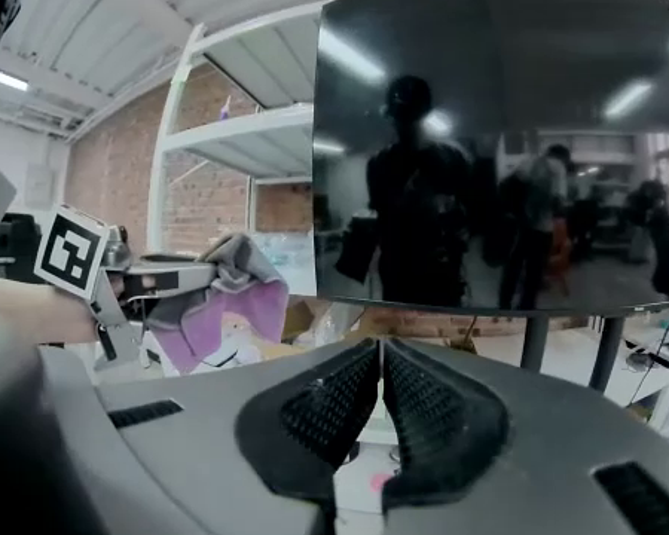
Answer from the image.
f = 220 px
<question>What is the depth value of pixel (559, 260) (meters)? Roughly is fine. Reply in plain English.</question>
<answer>It's about 0.25 metres away.</answer>
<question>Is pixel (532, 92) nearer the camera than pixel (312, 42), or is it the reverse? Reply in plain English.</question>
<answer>It's pixel (532, 92).</answer>
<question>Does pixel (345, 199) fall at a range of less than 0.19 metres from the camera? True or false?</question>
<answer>false</answer>
